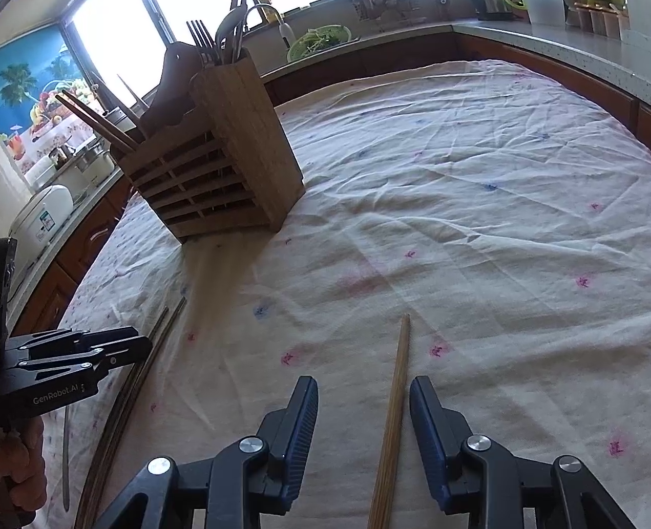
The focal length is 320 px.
The z-distance from the camera to the point at (x=171, y=361) is 193 mm.
The distance from the point at (x=386, y=144) to the point at (x=384, y=250) is 151 mm.
A string stretched from the point at (x=171, y=361) to the point at (x=463, y=73) would measure 505 mm.
As the crow flies, the point at (x=185, y=79) to the point at (x=478, y=301) is 287 mm.
Relative to the camera, the point at (x=359, y=309) sits at a depth of 162 mm.
Relative to the camera, the point at (x=185, y=79) sits at a depth of 227 mm.
From where the picture was taken, the point at (x=386, y=144) is about 287 mm away.
In this image, the depth of the point at (x=463, y=73) is roughly 378 mm.
